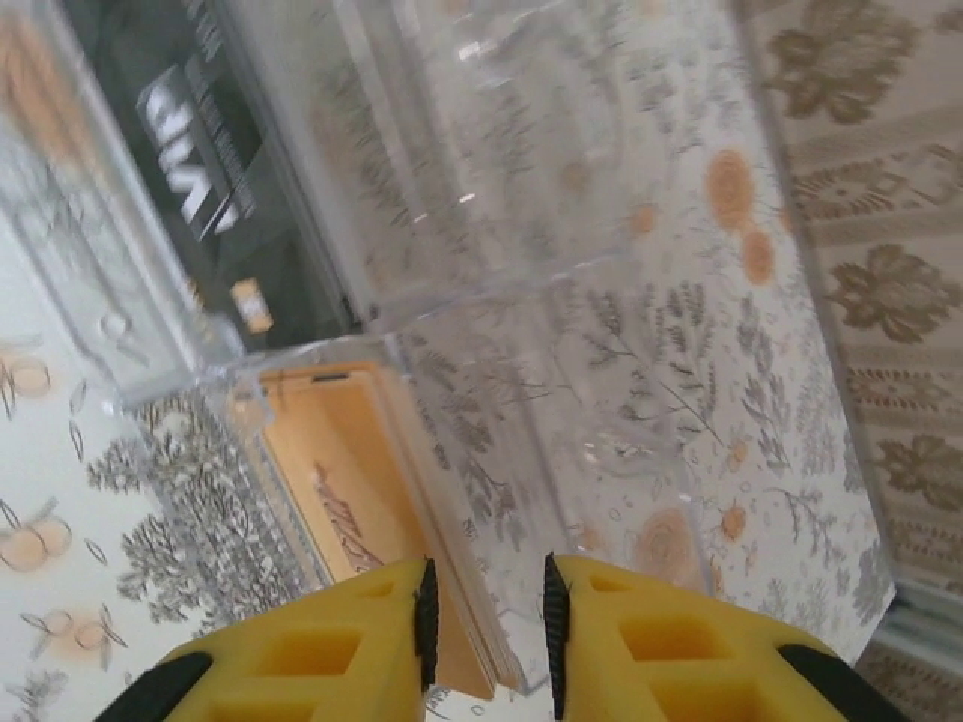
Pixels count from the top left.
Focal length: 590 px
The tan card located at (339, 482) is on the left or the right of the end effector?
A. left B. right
A
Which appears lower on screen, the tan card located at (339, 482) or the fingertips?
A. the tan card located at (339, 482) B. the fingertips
B
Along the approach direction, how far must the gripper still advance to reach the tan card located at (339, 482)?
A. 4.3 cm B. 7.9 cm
A
